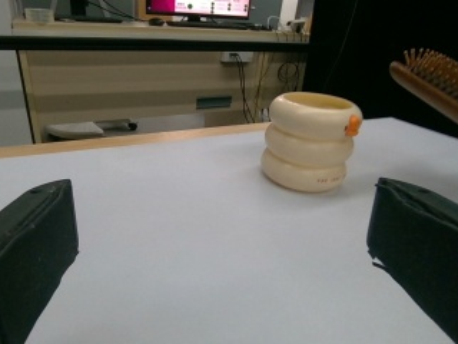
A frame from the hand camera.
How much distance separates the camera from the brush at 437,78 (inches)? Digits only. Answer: 12.8
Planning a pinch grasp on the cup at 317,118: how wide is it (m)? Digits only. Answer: 0.100
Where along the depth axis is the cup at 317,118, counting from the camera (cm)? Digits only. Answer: 32.4
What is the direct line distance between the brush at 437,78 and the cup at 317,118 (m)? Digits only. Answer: 0.135
